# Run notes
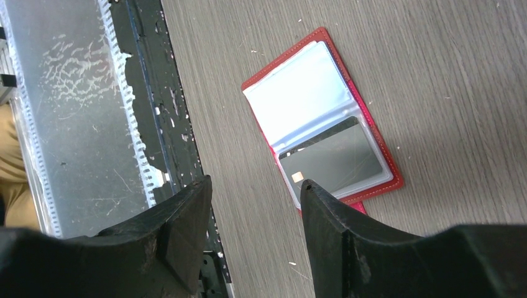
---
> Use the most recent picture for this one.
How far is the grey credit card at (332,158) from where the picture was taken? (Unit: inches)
9.6
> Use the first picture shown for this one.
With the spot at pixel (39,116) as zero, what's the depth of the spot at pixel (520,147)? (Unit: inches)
-15.3
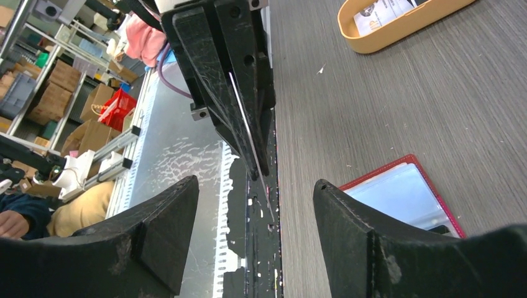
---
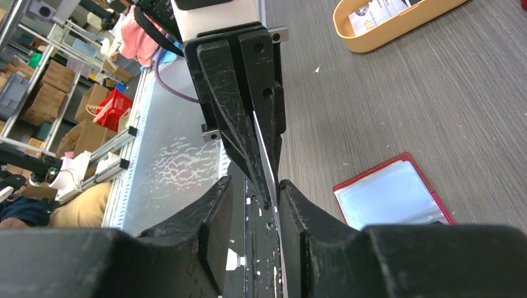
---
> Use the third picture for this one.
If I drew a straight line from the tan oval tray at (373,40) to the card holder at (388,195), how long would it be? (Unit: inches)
9.0
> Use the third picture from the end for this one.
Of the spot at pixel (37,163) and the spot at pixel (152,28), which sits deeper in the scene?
spot at pixel (37,163)
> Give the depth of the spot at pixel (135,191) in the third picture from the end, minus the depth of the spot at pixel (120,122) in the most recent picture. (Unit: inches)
-100.0
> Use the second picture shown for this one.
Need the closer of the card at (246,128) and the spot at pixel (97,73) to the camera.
card at (246,128)
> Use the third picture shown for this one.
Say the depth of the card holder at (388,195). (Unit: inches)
12.1
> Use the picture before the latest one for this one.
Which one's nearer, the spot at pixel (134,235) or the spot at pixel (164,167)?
spot at pixel (134,235)
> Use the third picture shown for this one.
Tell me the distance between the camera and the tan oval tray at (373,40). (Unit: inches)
15.3
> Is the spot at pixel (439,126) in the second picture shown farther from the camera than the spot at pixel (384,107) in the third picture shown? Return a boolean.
false
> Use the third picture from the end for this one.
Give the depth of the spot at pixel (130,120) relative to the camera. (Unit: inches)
16.0
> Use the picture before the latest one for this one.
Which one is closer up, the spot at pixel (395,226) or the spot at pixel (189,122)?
spot at pixel (395,226)
